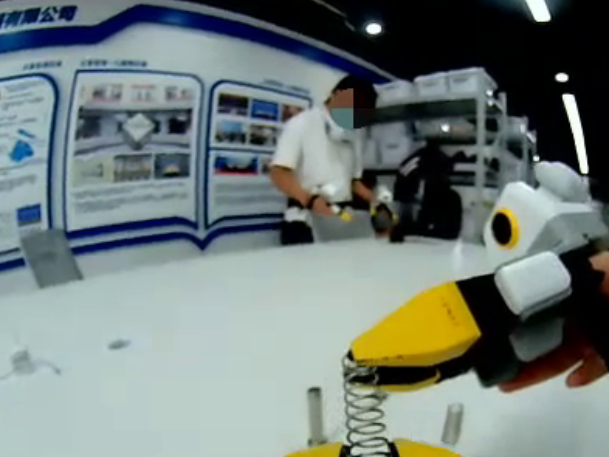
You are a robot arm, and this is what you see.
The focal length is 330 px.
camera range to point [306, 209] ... 162.1 cm
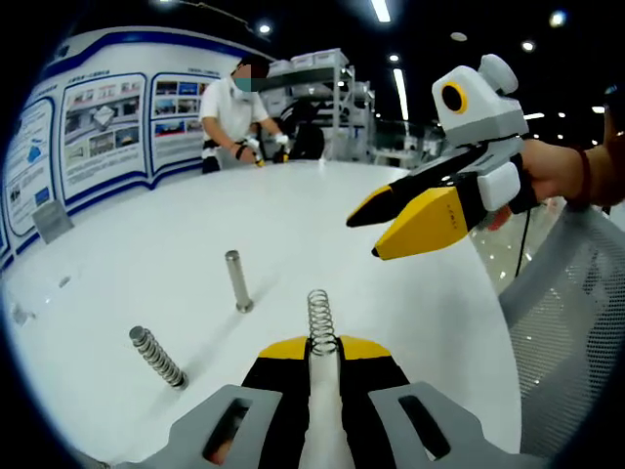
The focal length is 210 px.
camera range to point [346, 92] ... 265.1 cm
